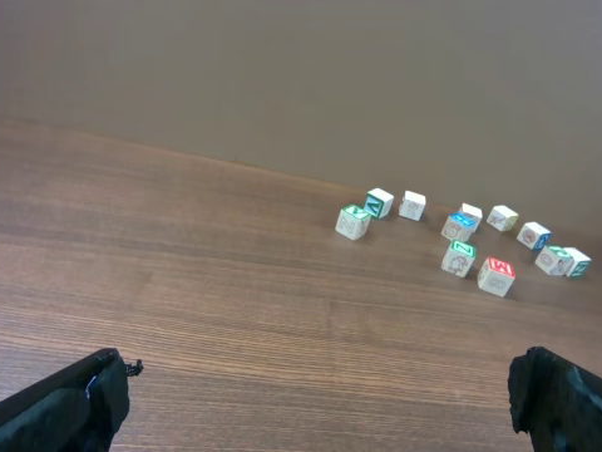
How far left/right must the TCP travel to sit in line with the pale wooden cube at 459,256 in m? Round it.
0.16 meters to the right.
How far left/right must the TCP travel to sit in line with the small wooden cube at 354,217 in m? Round it.
0.03 meters to the right.
Is the small wooden cube at 354,217 still farther away than 0.2 meters along the line the tool tip is pointing? Write 1 for yes and 0 for no.
1
